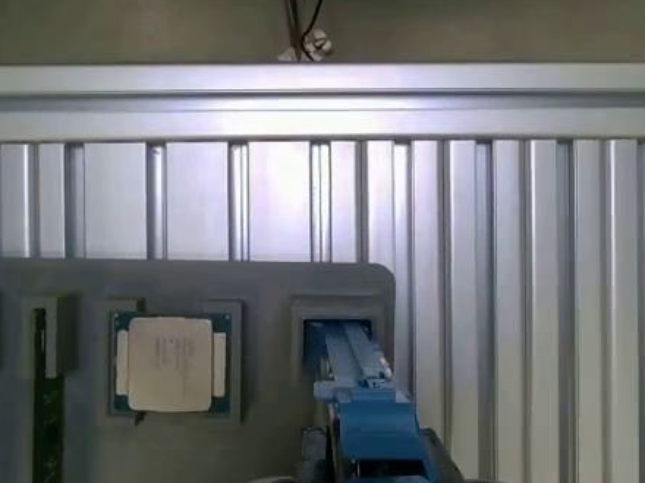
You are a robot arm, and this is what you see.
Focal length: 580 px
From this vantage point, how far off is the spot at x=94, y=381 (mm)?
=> Approx. 268mm.
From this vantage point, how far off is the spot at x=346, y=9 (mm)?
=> Approx. 1115mm.
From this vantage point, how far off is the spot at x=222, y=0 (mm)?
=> Approx. 1120mm.
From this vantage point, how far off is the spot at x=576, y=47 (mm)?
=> Approx. 1125mm.
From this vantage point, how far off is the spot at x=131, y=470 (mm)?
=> Approx. 270mm.
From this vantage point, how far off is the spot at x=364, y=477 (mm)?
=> Approx. 121mm.
